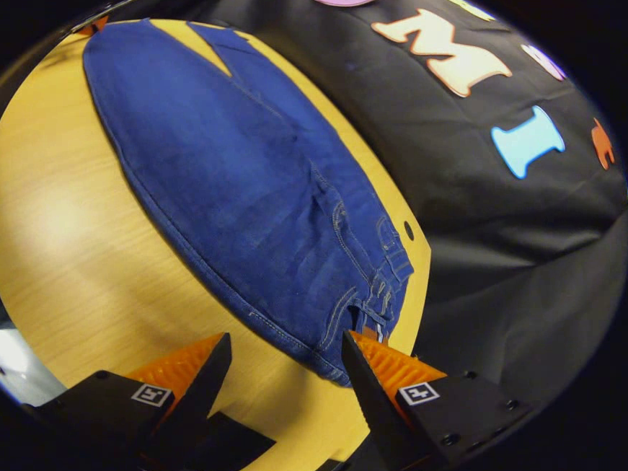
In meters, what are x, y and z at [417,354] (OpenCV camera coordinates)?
(0.368, 0.454, 0.640)

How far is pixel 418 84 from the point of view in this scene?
460mm

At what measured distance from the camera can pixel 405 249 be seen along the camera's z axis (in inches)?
19.10

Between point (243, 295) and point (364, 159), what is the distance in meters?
0.507

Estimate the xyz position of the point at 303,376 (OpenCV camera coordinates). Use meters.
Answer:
(-0.005, 0.141, 0.169)

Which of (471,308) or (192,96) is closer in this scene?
(192,96)

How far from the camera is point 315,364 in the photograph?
0.177 m

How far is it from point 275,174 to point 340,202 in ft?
0.370

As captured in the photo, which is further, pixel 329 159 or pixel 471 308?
pixel 471 308

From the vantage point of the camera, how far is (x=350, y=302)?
23.6cm

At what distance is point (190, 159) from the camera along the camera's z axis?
17.2 centimetres

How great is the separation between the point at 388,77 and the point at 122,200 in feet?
2.305

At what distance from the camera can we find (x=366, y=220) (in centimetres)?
37.9

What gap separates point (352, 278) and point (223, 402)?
0.196 meters

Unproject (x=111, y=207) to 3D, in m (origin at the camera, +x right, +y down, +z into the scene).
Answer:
(-0.140, -0.023, 0.114)

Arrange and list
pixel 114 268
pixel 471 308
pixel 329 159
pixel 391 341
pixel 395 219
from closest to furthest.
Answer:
pixel 114 268 < pixel 391 341 < pixel 329 159 < pixel 395 219 < pixel 471 308

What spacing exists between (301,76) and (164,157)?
64.6cm

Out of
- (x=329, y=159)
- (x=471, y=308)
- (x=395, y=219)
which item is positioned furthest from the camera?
(x=471, y=308)

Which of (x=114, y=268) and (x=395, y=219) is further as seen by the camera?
(x=395, y=219)

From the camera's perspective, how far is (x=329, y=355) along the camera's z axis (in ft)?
0.607

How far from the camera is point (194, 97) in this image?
0.646ft

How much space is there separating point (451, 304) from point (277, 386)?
0.807 metres

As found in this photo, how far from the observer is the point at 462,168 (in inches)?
20.68
